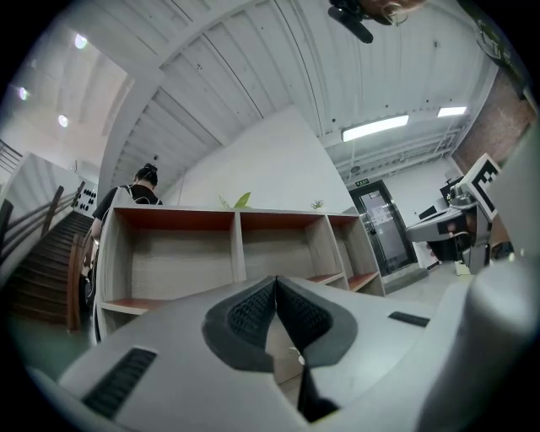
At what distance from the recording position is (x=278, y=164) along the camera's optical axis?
1029 mm

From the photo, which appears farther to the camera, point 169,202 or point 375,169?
point 375,169

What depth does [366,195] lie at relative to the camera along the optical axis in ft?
9.650

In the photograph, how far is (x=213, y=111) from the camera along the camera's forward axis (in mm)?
1227

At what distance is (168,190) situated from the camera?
2.058 m

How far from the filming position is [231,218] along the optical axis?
32.6 cm

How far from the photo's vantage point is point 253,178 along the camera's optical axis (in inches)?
43.17

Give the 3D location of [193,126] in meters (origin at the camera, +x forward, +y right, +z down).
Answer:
(1.342, -1.038, -1.174)

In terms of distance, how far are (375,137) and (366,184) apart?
1.052 m

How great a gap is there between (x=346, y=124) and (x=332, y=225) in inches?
79.03

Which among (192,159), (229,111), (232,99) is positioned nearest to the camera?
(232,99)

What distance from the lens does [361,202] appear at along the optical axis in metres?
2.945

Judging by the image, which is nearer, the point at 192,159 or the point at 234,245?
the point at 234,245

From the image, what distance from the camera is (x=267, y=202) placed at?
0.935m

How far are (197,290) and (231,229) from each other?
7.87 inches

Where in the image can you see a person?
(136, 193)

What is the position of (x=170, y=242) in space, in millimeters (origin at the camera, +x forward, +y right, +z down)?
(313, -296, 82)

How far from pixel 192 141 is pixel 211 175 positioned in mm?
700
